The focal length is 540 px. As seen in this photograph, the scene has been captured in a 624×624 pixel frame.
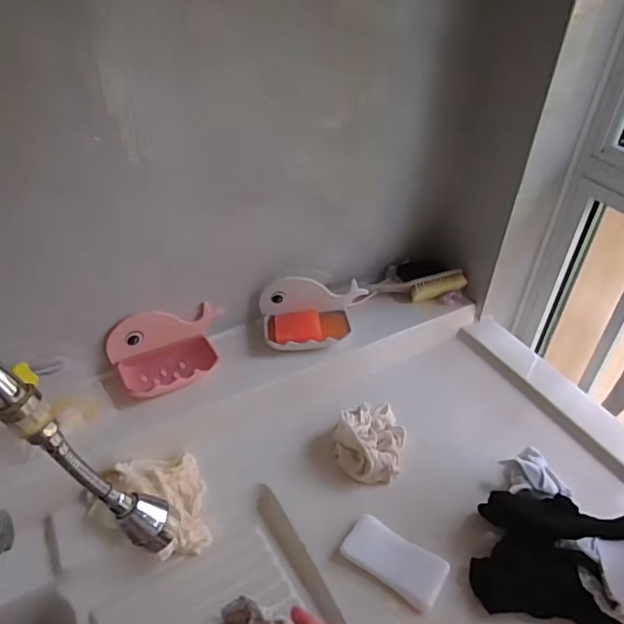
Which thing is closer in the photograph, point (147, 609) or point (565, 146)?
point (147, 609)

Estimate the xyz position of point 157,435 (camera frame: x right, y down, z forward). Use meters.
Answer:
(-0.193, 0.155, 0.680)

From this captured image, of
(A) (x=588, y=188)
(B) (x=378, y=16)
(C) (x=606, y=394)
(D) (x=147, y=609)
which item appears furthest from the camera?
(C) (x=606, y=394)

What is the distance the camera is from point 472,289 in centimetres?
87.3

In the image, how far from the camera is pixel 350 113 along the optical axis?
0.759 m

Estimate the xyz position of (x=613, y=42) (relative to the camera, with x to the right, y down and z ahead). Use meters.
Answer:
(0.372, -0.333, 0.672)

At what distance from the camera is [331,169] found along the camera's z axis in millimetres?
789

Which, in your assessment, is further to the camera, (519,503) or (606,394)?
(606,394)

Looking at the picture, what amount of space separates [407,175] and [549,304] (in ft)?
1.066

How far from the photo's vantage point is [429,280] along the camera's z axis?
86.9 centimetres

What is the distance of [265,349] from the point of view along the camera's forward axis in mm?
757

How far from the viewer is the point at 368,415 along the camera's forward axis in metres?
0.715

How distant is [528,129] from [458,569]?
542 millimetres

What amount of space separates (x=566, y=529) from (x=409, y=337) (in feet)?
1.118

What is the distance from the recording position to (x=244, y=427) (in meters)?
0.721

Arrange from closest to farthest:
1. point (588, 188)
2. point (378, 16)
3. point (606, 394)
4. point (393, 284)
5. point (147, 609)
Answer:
point (147, 609) < point (378, 16) < point (588, 188) < point (393, 284) < point (606, 394)

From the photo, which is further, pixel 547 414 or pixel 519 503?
pixel 547 414

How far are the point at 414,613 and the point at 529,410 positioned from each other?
0.347 metres

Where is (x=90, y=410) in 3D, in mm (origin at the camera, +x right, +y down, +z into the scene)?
(-275, 122, 674)

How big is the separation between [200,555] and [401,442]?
0.278 metres

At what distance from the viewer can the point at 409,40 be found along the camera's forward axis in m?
0.717

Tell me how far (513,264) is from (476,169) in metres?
0.198

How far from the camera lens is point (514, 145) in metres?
0.725
